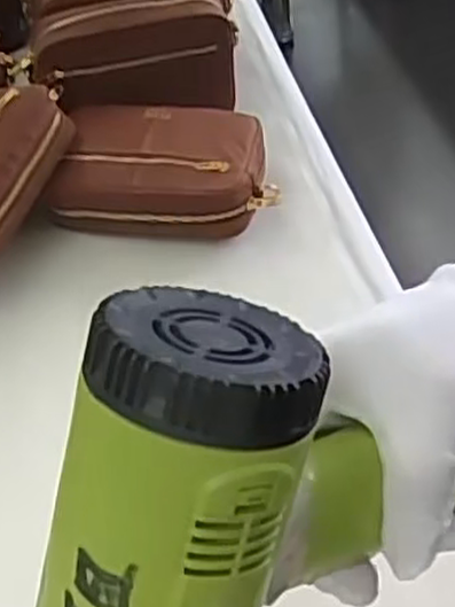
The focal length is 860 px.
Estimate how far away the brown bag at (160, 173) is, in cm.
76.7
